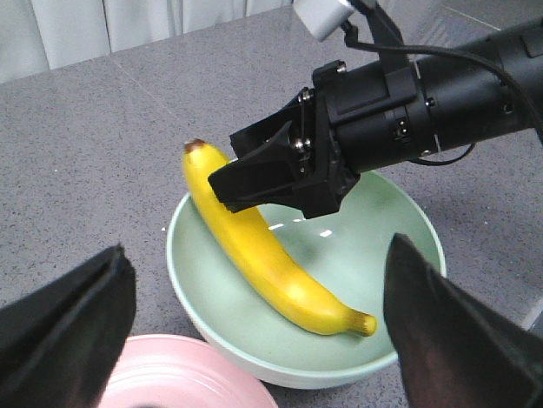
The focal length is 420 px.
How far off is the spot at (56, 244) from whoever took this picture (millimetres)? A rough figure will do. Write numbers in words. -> three hundred ninety-nine millimetres
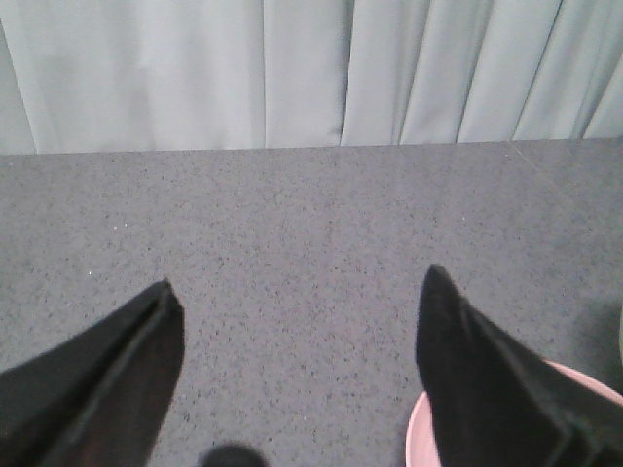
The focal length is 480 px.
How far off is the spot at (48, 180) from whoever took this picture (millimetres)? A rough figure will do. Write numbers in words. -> six hundred twenty millimetres
